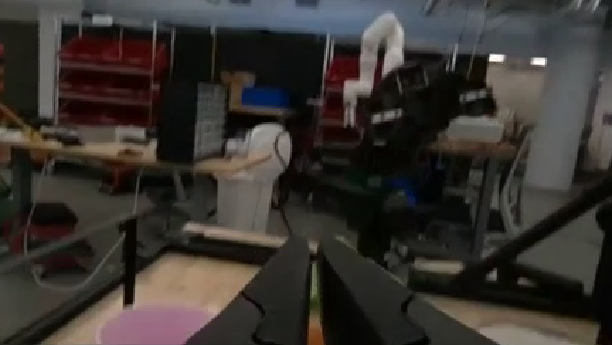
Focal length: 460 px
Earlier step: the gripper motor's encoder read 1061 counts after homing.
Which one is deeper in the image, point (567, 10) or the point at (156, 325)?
point (567, 10)

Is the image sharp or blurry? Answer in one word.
Blurry

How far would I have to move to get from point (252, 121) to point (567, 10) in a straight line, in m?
3.38m

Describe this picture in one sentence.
A dark two-fingered gripper is held over a light wooden work surface with a pinkish-purple round item on it, in a cluttered workshop with desks, shelves of red bins and robot arms behind.

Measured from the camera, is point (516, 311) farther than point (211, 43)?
no

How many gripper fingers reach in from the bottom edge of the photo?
There are two gripper fingers.

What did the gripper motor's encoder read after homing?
1061 counts

